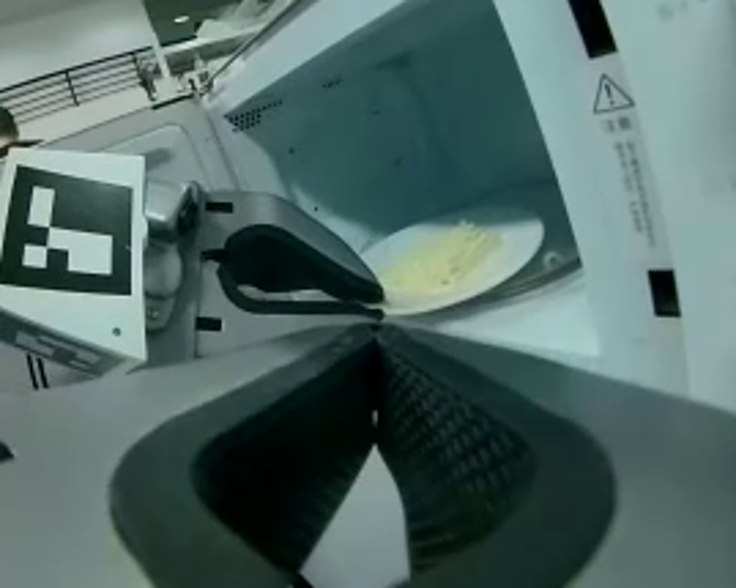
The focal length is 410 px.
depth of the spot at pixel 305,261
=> Around 0.232 meters.
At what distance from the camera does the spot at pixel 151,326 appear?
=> Around 0.187 meters.
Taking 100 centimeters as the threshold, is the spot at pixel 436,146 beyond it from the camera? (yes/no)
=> No.
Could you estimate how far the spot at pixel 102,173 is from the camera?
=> Around 0.154 meters.
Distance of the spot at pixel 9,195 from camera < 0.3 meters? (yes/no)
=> Yes.
